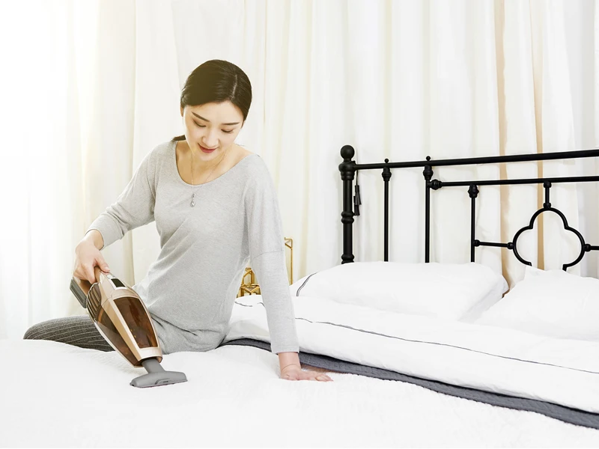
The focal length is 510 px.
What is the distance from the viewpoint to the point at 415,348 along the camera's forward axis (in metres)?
1.10

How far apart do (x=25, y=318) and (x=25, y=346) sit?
107 cm

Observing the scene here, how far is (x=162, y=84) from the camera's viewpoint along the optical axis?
2335 mm

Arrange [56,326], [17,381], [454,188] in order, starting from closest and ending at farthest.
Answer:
[17,381] → [56,326] → [454,188]

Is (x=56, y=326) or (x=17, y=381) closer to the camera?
(x=17, y=381)

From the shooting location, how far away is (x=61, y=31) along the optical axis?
2107mm

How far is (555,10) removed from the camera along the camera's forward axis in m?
1.80

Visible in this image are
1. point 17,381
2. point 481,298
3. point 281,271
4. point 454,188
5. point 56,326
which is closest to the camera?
point 17,381

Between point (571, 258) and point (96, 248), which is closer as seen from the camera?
point (96, 248)

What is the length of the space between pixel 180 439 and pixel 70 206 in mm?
1656

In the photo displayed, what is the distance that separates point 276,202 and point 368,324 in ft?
1.33

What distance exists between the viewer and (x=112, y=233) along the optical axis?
1.33m

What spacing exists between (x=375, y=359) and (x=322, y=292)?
0.71m

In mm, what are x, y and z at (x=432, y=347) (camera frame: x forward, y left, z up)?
(1096, -288, -267)

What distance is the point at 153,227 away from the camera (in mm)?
2293

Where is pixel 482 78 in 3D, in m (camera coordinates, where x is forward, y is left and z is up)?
(1.97, -0.71, 0.57)

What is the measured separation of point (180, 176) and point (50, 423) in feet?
2.33

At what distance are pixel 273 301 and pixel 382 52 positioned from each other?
1.52m

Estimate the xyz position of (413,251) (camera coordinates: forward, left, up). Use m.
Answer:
(2.17, -0.49, -0.11)

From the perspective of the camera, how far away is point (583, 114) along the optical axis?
5.95 feet

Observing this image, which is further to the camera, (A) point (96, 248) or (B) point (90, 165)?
(B) point (90, 165)

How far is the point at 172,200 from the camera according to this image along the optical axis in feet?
4.20

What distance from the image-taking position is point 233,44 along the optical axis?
261 centimetres
